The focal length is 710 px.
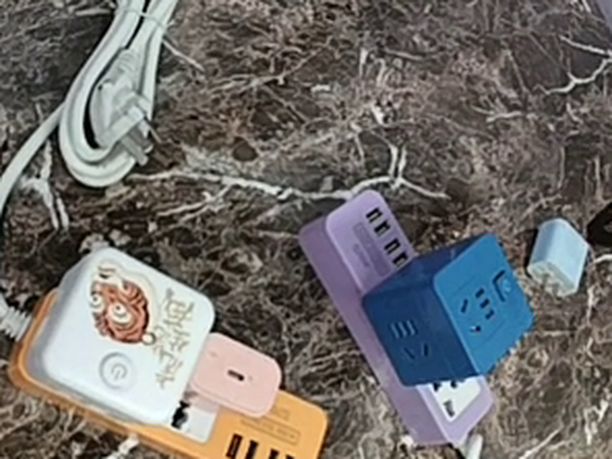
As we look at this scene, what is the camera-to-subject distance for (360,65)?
1.611 ft

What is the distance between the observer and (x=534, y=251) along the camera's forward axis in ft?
1.715

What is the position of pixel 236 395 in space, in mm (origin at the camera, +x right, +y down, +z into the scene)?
(-28, 71, 296)

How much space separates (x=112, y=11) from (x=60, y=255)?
154mm

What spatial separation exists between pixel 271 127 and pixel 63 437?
0.729 feet

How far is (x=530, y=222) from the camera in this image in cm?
54.3

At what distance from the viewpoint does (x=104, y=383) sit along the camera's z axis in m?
0.251

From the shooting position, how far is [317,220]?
0.411 meters

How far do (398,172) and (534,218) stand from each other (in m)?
0.139

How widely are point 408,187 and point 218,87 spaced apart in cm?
14.8

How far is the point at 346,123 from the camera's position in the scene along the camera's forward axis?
1.533ft

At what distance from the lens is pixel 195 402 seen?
1.065 feet

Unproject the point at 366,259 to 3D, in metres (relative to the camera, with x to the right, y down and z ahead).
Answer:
(0.035, 0.017, 0.407)

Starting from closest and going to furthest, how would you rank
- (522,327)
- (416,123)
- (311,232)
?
1. (522,327)
2. (311,232)
3. (416,123)

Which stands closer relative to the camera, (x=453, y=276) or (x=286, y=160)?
(x=453, y=276)

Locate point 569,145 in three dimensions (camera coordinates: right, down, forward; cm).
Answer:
(23.6, -6.9, 60.2)

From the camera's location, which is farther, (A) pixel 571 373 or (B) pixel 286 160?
(A) pixel 571 373

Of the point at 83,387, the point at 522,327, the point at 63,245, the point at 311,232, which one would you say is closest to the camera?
the point at 83,387

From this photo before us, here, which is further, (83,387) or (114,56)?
(114,56)

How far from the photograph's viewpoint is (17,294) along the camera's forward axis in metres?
0.327

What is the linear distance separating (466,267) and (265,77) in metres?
0.178

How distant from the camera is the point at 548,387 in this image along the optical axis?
506 mm

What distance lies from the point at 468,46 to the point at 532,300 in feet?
0.690
